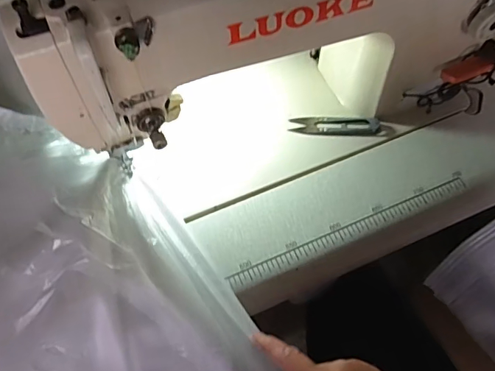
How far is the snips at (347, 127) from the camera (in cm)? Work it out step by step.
Edge pixels: (289, 129), (394, 130)
True span ≈ 12.1 cm
Span in the image = √((394 - 289)² + (130 - 129)²) = 105 px
Focal length ≈ 450 px
Distance = focal length × true span / span in the image = 450 × 12.1 / 105 = 51.9 cm
